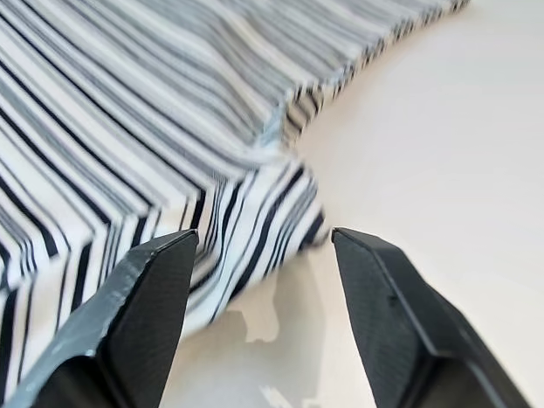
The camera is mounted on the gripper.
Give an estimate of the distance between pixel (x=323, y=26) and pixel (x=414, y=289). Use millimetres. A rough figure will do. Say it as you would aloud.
Two hundred seven millimetres.
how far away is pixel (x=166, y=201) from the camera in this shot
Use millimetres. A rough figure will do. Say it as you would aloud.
One hundred forty-two millimetres.
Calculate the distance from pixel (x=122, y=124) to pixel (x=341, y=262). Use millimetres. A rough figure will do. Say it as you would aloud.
One hundred forty-eight millimetres.
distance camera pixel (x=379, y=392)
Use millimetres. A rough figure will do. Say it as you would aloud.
Sixty-four millimetres.
